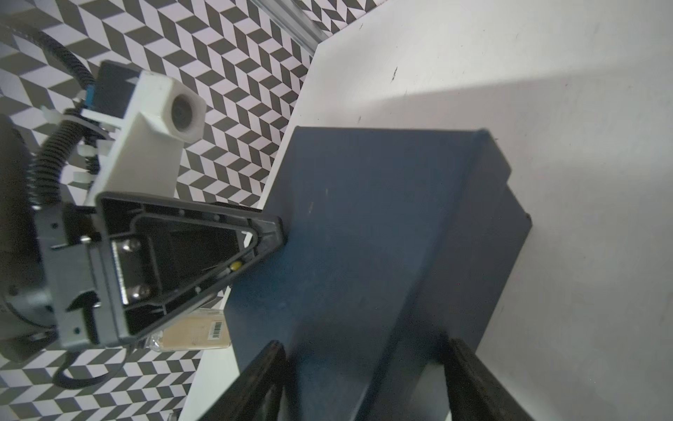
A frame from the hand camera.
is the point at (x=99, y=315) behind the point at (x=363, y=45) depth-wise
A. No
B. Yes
A. No

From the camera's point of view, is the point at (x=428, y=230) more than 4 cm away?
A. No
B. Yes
B. Yes

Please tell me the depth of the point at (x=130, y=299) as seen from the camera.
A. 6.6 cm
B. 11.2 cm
B. 11.2 cm

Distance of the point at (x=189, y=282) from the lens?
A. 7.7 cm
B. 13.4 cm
B. 13.4 cm

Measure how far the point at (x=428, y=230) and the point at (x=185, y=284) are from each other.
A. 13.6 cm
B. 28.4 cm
A. 13.6 cm

